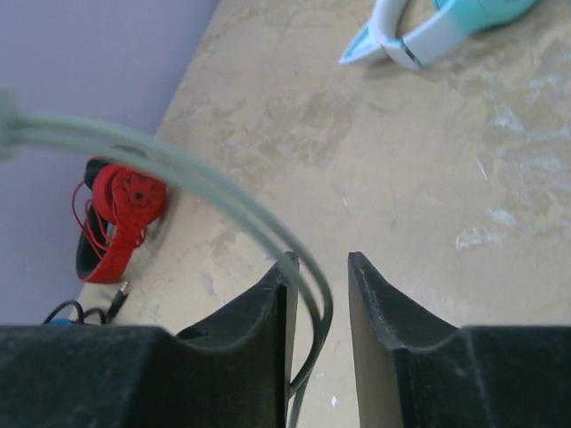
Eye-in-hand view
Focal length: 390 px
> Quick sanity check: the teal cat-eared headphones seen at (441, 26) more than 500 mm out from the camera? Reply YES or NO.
NO.
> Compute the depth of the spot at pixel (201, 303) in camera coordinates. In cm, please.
The depth is 41.5 cm.
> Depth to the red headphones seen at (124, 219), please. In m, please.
Around 0.479 m.
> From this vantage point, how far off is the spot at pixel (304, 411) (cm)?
It's about 28.6 cm away.
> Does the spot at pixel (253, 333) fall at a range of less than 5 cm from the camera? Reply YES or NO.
NO.
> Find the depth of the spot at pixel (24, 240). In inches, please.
Roughly 23.7 in from the viewpoint.
